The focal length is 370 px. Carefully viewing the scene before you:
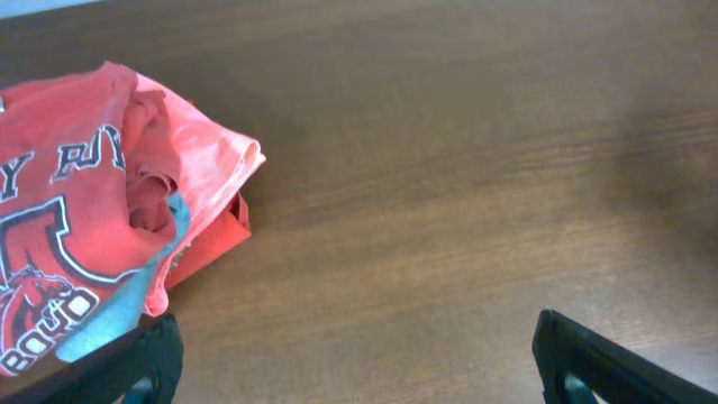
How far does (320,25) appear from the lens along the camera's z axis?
47.8 cm

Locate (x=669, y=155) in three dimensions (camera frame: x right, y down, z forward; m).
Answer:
(0.314, -0.047, 0.364)

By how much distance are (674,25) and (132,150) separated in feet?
1.986

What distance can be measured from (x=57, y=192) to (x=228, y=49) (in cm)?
30.8

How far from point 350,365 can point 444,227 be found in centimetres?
15.1

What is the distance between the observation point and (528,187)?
14.18 inches

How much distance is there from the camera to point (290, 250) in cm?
35.1

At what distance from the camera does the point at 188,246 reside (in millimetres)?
308

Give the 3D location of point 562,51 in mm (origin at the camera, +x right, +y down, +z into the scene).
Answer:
(243, -181, 431)

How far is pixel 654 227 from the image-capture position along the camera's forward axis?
1.097 ft

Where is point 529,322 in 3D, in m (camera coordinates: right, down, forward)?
(0.146, 0.103, 0.308)

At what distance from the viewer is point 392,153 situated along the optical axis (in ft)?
1.272

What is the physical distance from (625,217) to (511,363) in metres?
0.179

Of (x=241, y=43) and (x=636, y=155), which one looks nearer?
(x=636, y=155)

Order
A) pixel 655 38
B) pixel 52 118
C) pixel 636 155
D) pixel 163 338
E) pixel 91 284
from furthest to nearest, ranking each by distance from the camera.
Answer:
pixel 655 38 → pixel 636 155 → pixel 52 118 → pixel 91 284 → pixel 163 338

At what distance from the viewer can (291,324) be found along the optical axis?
322 millimetres

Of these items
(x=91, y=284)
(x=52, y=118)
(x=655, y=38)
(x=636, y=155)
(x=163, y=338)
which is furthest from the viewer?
(x=655, y=38)

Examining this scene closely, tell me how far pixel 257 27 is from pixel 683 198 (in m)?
0.521

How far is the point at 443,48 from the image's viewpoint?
0.445 metres

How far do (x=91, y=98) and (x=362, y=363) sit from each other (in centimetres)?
32.3

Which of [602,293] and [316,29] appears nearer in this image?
[602,293]

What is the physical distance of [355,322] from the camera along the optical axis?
318mm
